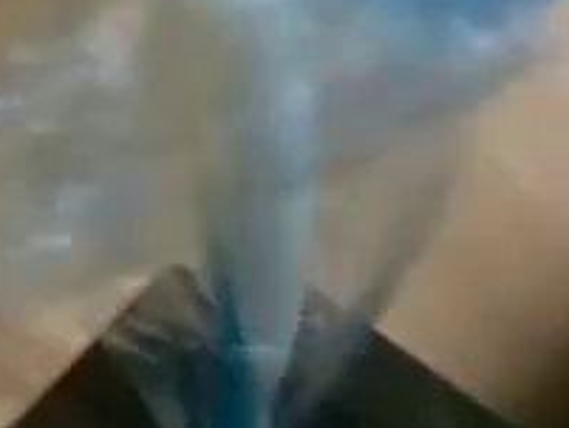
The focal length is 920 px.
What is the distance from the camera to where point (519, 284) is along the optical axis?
165mm

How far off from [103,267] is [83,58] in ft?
0.106

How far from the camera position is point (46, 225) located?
12.6 cm

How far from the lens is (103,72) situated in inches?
4.62

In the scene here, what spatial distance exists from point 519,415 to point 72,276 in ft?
0.305

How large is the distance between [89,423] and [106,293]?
6.9cm

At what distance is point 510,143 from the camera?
15.0cm

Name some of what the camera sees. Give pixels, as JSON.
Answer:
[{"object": "pale-blue toothbrush", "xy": [242, 140]}]

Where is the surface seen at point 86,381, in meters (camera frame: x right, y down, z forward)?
(-0.016, 0.013, 0.074)

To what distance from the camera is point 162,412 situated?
7.1cm

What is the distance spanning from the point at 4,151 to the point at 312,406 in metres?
0.059

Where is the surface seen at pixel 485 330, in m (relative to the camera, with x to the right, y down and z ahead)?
(0.034, 0.020, 0.168)

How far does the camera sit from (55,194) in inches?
4.87

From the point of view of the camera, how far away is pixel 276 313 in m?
0.096

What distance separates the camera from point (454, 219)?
0.502 ft
